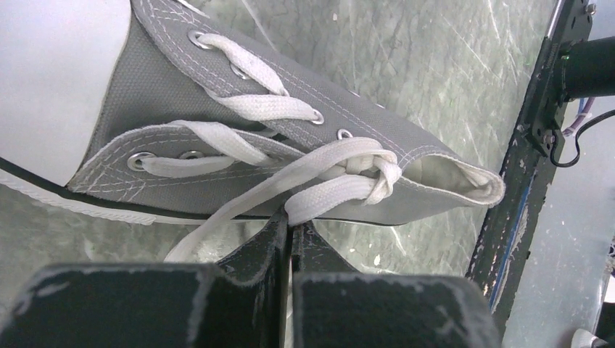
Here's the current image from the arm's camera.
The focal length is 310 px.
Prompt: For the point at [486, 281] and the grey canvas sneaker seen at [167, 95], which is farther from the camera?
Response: The point at [486, 281] is more distant.

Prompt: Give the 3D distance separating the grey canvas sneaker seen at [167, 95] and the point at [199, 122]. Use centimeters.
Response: approx 1.3 centimeters

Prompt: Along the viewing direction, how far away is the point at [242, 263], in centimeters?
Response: Depth: 8.0 centimeters.

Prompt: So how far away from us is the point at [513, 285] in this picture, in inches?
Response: Somewhere near 14.5 inches.

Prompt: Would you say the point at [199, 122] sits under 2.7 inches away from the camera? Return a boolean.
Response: false

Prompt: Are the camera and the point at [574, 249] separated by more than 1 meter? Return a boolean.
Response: false

